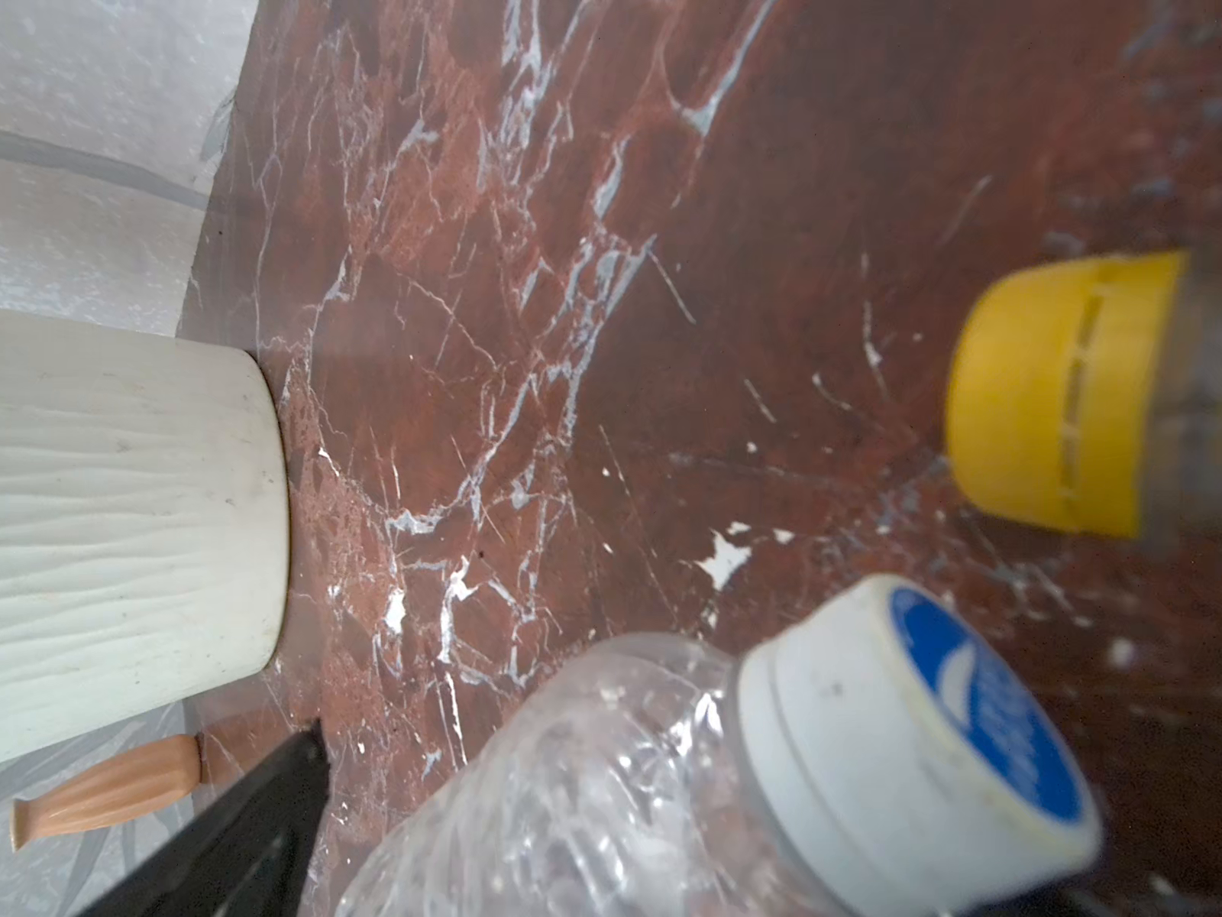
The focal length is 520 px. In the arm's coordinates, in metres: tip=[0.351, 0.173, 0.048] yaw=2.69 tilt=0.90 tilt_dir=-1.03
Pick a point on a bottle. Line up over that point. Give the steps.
Bottle: pixel (1139, 377)
Going straight down, the gripper lands at: (684, 689)
Offset right in the image ≈ 0.069 m
Offset up in the image ≈ 0.059 m
Image right, in the arm's axes = (cos(yaw), sin(yaw)) = (cos(2.69), sin(2.69)) = (-0.900, 0.436)
Image up, in the arm's axes = (-sin(yaw), cos(yaw)) = (-0.436, -0.900)
Move = offset right * image right + offset up * image up = 0.069 * (-0.900, 0.436) + 0.059 * (-0.436, -0.900) = (-0.088, -0.023) m
Target = tip + move = (0.351, 0.173) + (-0.088, -0.023) = (0.263, 0.150) m
Distance to move = sqrt((-0.088)^2 + (-0.023)^2) = 0.091 m
Lined up already (within 0.02 m)? 0.091 >= 0.02, so no
